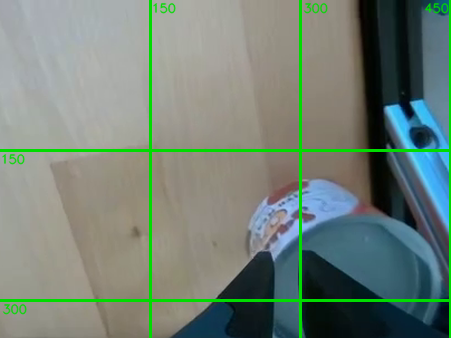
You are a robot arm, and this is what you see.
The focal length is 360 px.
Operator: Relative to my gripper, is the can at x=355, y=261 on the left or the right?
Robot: right
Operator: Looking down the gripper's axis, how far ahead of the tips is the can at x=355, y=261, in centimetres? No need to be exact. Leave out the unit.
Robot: 2
